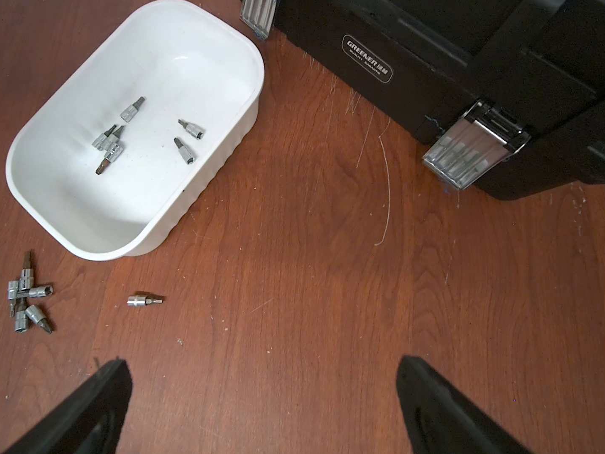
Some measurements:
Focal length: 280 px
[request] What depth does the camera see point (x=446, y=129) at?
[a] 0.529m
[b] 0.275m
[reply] [b]
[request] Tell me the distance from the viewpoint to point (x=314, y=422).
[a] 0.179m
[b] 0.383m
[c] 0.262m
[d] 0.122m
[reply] [c]
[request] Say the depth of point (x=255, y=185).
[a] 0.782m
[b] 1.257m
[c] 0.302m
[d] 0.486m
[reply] [c]
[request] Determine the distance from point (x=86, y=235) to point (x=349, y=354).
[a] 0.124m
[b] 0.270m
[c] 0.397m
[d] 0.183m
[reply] [b]
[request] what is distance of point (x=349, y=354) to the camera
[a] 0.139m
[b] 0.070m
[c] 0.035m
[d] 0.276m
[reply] [d]
